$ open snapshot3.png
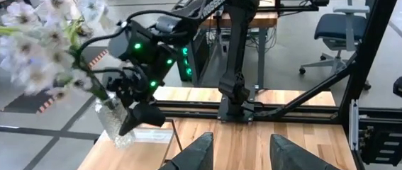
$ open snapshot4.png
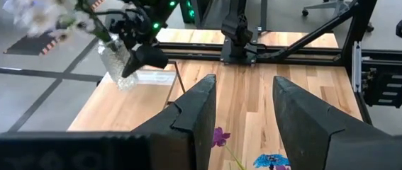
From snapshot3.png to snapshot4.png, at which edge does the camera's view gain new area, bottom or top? Bottom.
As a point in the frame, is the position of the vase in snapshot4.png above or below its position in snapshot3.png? Above.
